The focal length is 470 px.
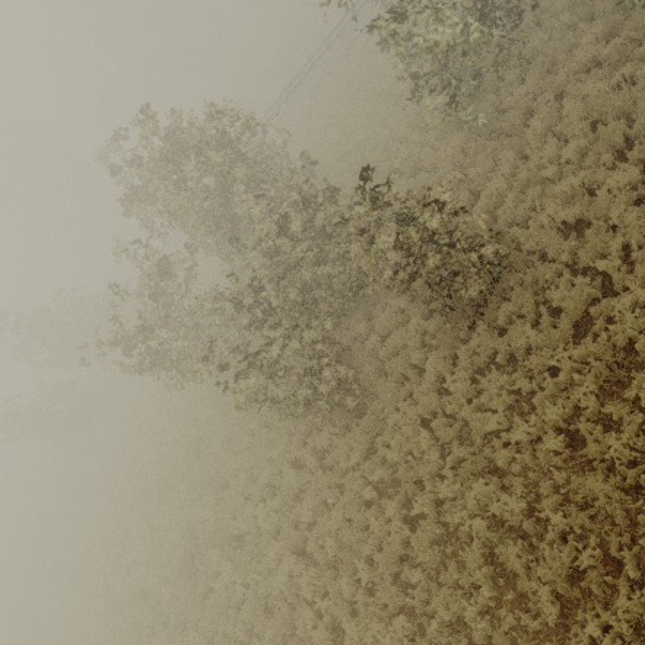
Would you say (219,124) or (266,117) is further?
(266,117)

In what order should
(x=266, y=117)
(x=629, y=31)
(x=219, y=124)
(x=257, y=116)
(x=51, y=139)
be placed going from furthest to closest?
(x=51, y=139) → (x=257, y=116) → (x=266, y=117) → (x=219, y=124) → (x=629, y=31)

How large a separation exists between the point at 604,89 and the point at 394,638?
13038 mm

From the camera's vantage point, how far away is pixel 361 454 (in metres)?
11.6

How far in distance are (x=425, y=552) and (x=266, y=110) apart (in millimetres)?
34355

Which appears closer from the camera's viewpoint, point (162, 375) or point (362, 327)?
point (362, 327)

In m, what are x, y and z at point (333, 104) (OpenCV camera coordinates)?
(0.72, -11.39, 25.44)

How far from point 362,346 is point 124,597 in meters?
13.1

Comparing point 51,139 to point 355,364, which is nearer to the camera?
point 355,364

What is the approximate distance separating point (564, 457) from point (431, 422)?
3.29 m

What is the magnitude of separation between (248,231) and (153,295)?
3.87 m

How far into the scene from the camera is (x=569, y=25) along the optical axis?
1367cm

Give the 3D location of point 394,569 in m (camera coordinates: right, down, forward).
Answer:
(1.51, 5.11, 9.21)

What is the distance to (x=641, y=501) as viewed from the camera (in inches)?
255

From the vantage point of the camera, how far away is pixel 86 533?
22.6 metres

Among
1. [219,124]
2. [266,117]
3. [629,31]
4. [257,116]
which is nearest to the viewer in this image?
[629,31]

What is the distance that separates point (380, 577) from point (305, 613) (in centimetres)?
216

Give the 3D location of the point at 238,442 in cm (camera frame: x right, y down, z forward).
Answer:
(-288, 430, 1657)

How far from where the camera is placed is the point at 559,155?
1137 centimetres

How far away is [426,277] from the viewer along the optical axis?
372 inches

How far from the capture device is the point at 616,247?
8829 millimetres
